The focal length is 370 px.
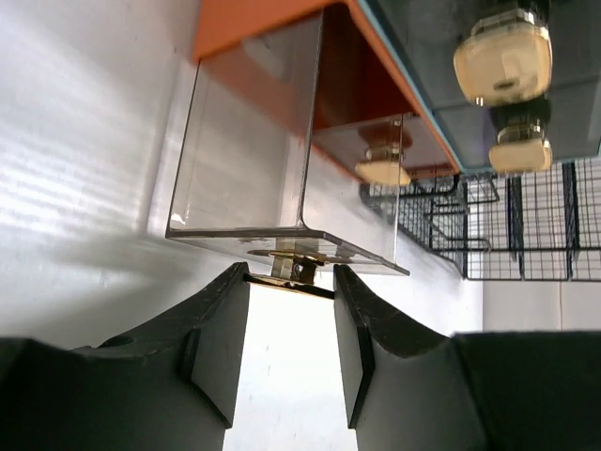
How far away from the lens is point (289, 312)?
207mm

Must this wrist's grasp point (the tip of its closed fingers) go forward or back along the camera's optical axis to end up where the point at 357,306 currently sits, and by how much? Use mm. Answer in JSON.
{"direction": "back", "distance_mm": 54}

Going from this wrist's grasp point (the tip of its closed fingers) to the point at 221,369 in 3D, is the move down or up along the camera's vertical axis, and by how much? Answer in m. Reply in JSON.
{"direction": "down", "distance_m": 0.021}

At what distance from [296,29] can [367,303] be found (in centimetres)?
9.3

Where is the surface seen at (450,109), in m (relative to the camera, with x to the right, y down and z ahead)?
(0.067, -0.055, 0.166)

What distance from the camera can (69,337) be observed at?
0.368 feet

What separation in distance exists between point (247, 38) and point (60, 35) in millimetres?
60

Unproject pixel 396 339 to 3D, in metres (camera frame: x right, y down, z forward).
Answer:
(0.018, 0.021, 0.072)

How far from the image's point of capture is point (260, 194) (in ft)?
0.368

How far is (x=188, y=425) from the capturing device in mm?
73

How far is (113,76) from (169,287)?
0.079 m

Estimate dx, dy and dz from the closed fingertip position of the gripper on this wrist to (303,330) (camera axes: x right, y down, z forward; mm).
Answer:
(6, 43, 68)

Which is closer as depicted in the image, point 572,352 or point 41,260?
point 572,352

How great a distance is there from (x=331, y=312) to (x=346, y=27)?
0.569 ft

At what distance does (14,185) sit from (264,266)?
10.9 cm

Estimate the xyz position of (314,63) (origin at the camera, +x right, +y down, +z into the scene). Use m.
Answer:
(0.003, -0.052, 0.113)

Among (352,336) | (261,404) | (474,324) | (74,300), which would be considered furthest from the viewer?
(474,324)

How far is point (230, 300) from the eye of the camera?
10.9 cm

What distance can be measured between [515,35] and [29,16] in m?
0.141

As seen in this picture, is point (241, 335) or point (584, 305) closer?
point (241, 335)

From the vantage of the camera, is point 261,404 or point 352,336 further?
point 261,404

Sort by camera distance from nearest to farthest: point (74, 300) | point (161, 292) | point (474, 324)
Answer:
point (74, 300) → point (161, 292) → point (474, 324)

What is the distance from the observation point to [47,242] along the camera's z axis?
0.108 m

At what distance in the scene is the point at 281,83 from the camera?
0.120m

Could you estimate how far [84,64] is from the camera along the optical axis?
11.9cm

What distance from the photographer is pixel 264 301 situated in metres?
0.189

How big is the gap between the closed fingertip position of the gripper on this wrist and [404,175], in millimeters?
110
